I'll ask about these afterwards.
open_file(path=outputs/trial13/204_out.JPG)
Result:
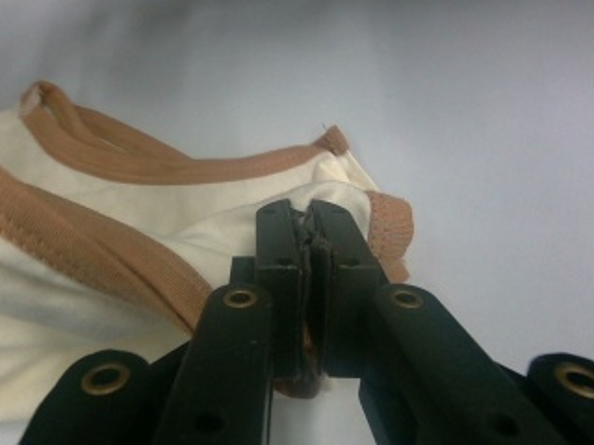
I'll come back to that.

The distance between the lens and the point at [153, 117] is 18.1 cm.
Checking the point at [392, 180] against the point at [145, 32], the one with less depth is the point at [392, 180].
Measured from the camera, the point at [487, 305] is 14.4 cm away.
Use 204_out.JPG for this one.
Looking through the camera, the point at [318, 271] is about 8.5 cm away.
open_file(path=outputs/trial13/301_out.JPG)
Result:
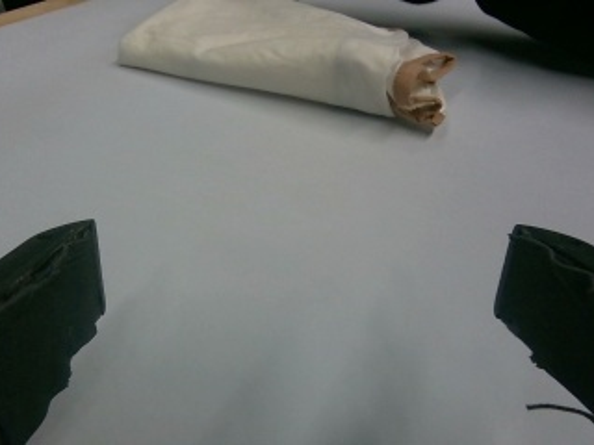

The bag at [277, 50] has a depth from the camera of 26.0 cm.
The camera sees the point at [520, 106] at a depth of 29.6 cm.
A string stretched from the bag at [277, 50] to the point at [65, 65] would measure 16.5 cm.
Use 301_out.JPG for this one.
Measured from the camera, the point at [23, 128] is 22.5 cm away.
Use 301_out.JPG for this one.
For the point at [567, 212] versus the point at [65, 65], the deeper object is the point at [65, 65].
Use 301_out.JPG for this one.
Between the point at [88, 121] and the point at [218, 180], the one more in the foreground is the point at [218, 180].
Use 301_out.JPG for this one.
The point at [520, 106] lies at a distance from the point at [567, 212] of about 11.7 cm.
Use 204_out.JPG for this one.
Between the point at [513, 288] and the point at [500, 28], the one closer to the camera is the point at [513, 288].
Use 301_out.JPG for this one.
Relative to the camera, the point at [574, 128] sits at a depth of 27.9 cm.
